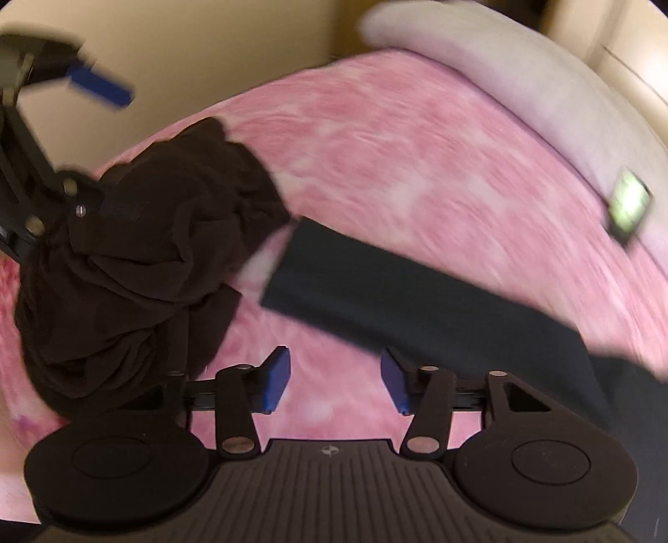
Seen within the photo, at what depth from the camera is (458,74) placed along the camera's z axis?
20.46 inches

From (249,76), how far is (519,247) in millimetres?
1314

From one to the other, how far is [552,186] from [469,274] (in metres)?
0.303

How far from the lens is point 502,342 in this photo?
0.878 feet

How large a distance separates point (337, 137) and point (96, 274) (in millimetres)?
334

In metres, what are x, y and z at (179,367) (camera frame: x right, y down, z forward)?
(-0.115, 0.064, 0.209)

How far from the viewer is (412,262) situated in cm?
30.2

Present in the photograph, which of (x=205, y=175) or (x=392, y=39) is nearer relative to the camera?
(x=205, y=175)

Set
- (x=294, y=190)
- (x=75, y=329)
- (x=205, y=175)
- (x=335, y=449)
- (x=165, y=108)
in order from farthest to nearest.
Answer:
(x=165, y=108)
(x=294, y=190)
(x=205, y=175)
(x=75, y=329)
(x=335, y=449)

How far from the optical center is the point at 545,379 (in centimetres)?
24.9

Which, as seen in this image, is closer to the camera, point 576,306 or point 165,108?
point 576,306

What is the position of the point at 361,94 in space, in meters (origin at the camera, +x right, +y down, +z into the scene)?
(0.055, -0.317, 0.440)

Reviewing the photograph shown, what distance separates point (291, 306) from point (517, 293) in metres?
0.255

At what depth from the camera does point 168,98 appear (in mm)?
926

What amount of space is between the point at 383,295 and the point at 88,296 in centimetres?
26.4

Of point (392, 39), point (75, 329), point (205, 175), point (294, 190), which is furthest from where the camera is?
point (392, 39)

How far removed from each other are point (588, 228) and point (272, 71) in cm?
138.4

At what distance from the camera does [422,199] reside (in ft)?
1.155

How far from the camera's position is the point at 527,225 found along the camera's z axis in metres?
0.358

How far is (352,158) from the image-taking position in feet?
1.206

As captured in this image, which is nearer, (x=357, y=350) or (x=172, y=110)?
(x=357, y=350)

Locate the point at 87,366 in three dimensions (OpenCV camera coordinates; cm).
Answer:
(-20.0, 6.8, 18.9)

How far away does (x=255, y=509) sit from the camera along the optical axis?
0.130 ft
